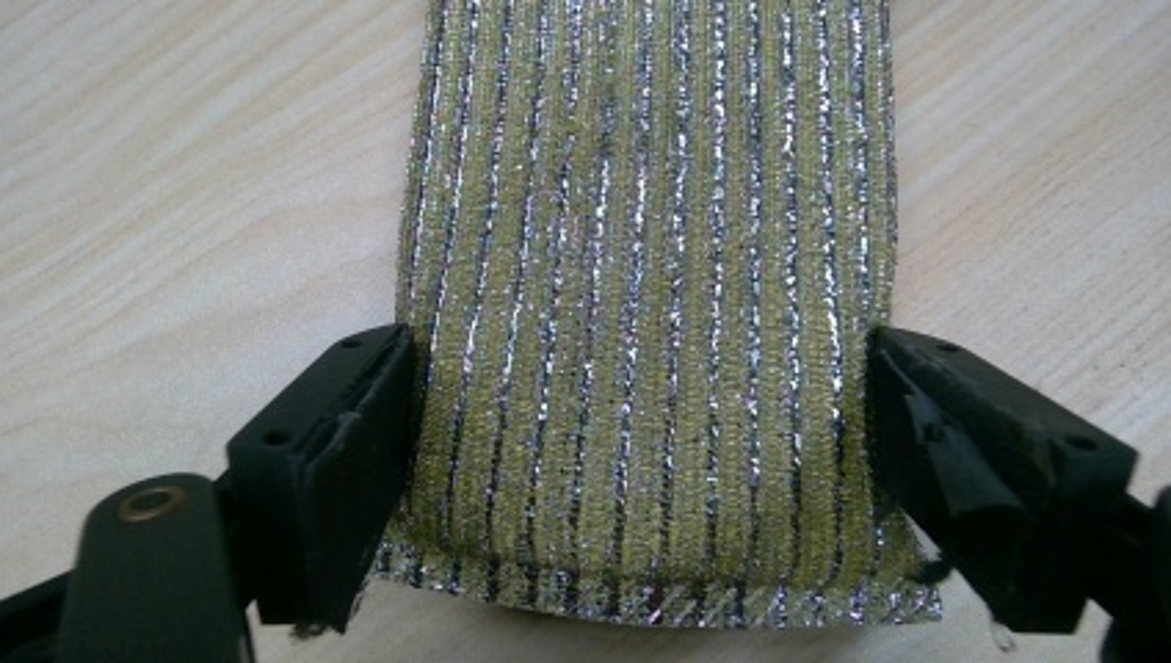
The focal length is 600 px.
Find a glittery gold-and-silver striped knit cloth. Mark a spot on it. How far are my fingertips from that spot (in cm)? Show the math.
Where the fingertips would meet: pixel (636, 371), depth ≈ 11.4 cm
Glittery gold-and-silver striped knit cloth: pixel (647, 219), depth ≈ 9.5 cm
Ahead = object depth - fingertip depth = 9.5 - 11.4 = -1.9 cm
Right of the fingertips ≈ 0.0 cm
Down from the fingertips ≈ -2.5 cm
Total distance = √(ahead² + right² + down²) = √((-1.9)² + 0.0² + (-2.5)²) = 3.1 cm
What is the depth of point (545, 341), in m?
0.09
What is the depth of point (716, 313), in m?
0.09
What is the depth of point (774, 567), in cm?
8.4
